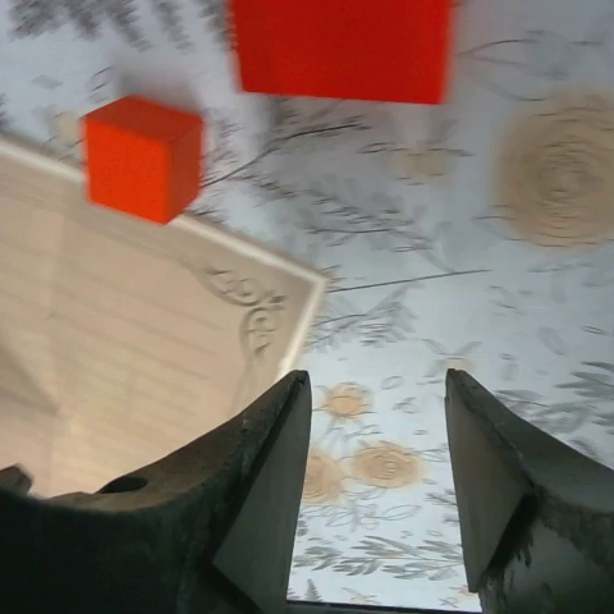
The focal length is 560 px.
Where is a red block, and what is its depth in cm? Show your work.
Position in the image: (361, 50)
Endpoints: (237, 51), (449, 51)
Apparent span = 449 − 237 = 212 px
Actual span ≈ 4.8 cm
Depth = focal length × actual span / apparent span = 560 × 4.8 / 212 = 12.7 cm
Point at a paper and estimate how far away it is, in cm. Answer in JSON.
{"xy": [78, 329], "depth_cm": 22.1}
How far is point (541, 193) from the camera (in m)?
0.159
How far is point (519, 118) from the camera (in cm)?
14.8
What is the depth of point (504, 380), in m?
0.200
